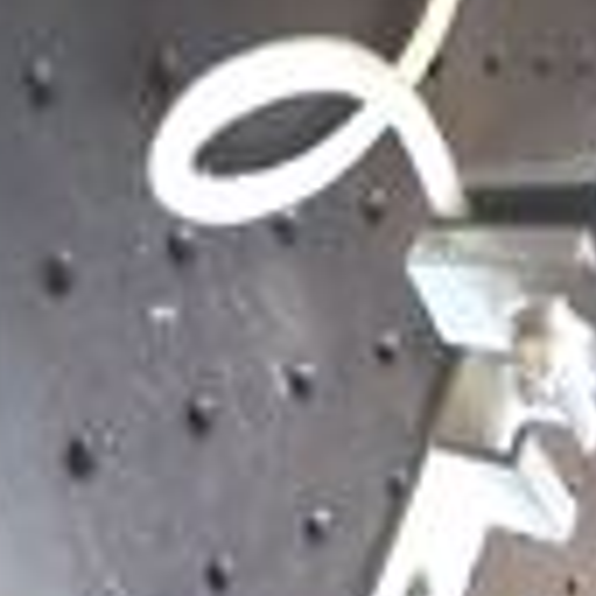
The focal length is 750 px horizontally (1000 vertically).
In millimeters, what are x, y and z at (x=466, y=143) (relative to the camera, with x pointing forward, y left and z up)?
(183, -42, 29)

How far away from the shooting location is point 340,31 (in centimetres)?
15.7

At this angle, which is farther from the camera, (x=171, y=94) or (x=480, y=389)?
(x=480, y=389)

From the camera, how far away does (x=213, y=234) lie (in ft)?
0.456

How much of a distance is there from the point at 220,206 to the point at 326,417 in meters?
0.046

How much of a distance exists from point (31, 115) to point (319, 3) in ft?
0.215

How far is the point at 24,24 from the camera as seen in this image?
0.116m

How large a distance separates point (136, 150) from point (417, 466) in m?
0.087

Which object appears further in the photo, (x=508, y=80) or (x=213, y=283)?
(x=508, y=80)

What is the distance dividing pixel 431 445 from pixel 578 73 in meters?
0.104

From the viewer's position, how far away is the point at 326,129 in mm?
155

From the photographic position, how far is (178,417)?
0.443 ft

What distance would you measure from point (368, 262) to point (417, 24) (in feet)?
0.150

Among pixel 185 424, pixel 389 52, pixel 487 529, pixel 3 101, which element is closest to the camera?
pixel 3 101

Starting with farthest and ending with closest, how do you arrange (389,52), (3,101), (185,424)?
(389,52)
(185,424)
(3,101)

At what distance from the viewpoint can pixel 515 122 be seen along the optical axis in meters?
0.196

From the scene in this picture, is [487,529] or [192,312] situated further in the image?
[487,529]

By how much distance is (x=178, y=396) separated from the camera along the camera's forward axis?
5.31 inches

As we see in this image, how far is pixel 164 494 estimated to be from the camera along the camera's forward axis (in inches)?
5.26

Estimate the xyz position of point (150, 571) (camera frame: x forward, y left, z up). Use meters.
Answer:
(0.132, 0.027, -0.038)

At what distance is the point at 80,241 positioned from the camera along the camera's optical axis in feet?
0.404

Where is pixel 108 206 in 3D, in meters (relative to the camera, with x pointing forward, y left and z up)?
(0.126, 0.033, 0.012)
